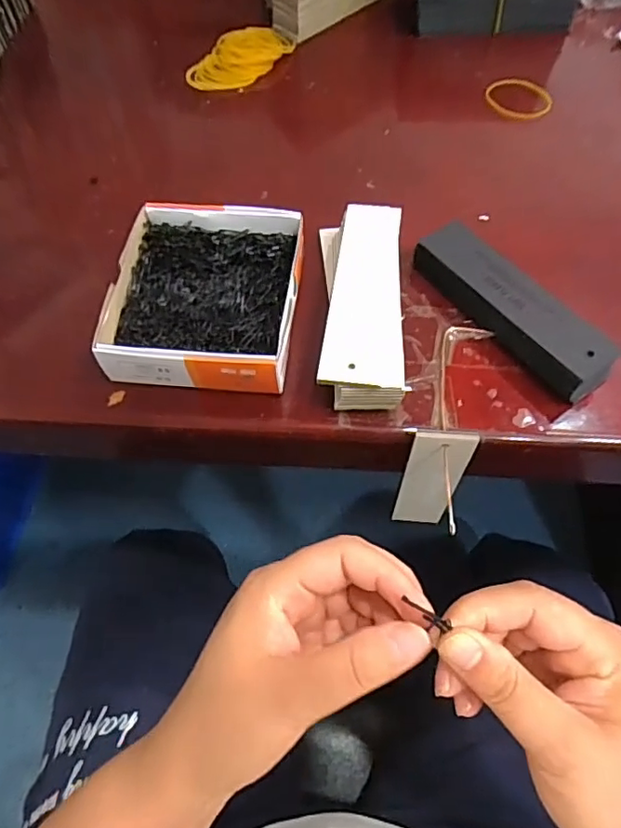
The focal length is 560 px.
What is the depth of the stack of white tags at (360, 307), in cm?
32.1
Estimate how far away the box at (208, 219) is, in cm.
32.5
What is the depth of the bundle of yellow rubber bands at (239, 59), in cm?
46.9
